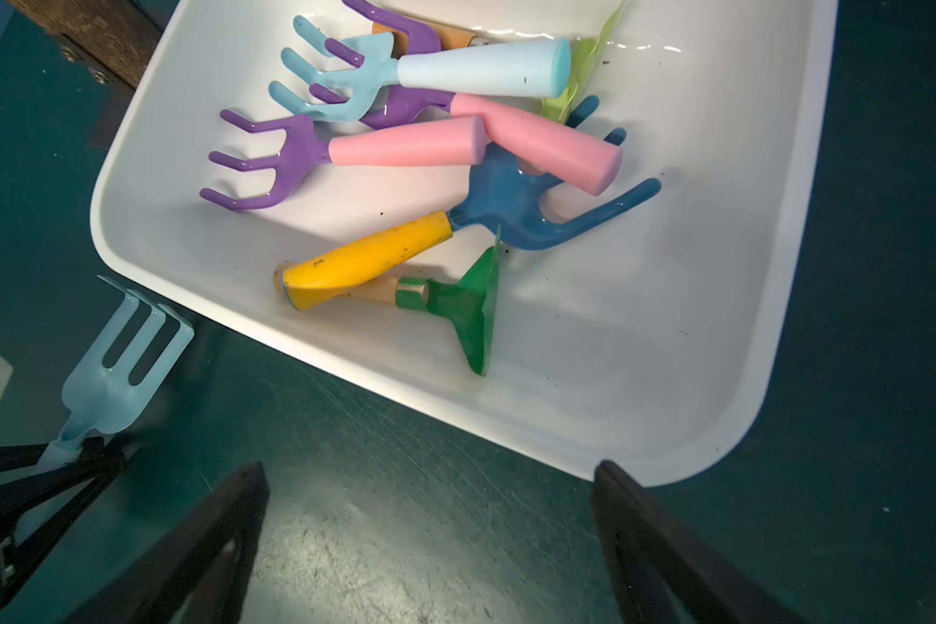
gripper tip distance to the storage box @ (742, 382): 0.119 m.
